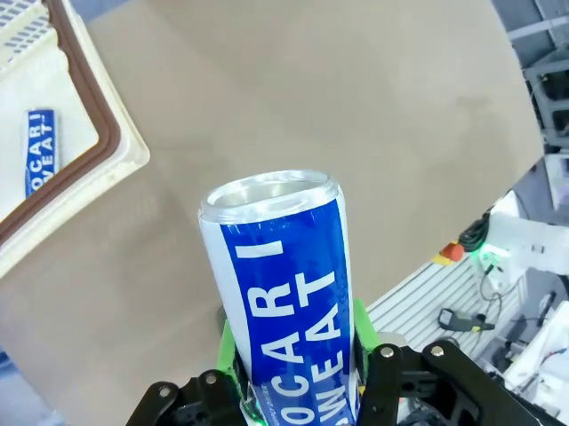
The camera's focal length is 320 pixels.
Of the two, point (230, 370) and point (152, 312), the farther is point (152, 312).
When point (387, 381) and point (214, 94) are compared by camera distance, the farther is point (214, 94).
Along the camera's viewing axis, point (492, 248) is 74.2 cm out.
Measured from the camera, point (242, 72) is 41.3 cm away.
